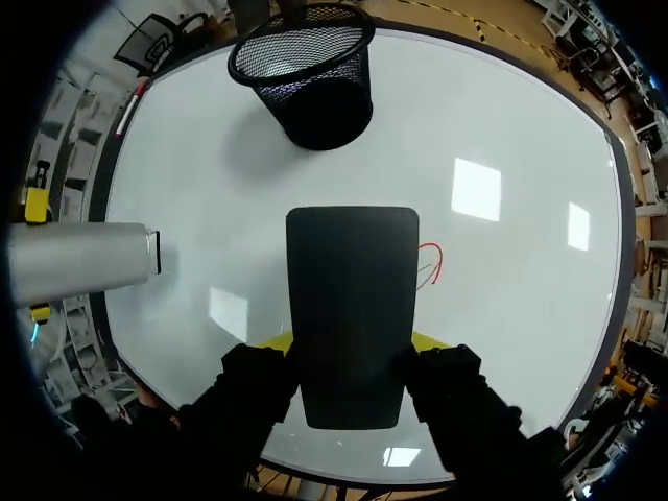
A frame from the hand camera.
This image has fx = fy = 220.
the surface at (498, 388) → the surface at (469, 125) length: 26.4 cm
the surface at (413, 186) depth: 16.4 cm
the surface at (184, 197) / the surface at (231, 203) distance: 7.5 cm
the surface at (498, 388) depth from viewpoint: 15.6 cm
the surface at (464, 195) ↔ the surface at (413, 186) distance: 4.5 cm
